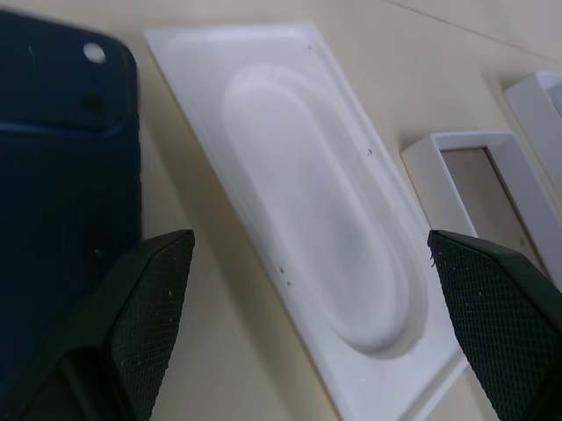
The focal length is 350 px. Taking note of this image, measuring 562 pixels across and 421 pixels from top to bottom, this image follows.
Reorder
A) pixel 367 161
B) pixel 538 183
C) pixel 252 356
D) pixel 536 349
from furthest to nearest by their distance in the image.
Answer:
pixel 538 183, pixel 367 161, pixel 252 356, pixel 536 349

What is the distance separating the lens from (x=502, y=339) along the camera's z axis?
7.0cm

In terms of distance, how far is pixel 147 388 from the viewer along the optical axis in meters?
0.07

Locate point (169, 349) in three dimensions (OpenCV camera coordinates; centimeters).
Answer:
(-2.7, 3.3, 8.2)

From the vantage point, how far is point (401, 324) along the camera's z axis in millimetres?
148

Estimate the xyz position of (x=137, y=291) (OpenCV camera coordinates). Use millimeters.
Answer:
(-27, 15, 64)

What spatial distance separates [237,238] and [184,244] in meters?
0.04

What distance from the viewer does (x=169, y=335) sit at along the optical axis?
80 mm

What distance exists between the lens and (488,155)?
0.24m

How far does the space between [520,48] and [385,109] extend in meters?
0.26

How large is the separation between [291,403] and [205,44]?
14.7 cm

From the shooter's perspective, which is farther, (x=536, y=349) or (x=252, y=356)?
(x=252, y=356)

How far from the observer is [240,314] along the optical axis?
4.53 inches

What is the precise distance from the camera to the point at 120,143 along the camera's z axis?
11.0 cm

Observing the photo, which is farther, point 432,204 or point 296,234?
point 432,204

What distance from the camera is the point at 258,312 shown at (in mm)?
119

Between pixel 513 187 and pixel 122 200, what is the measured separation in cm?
24.8
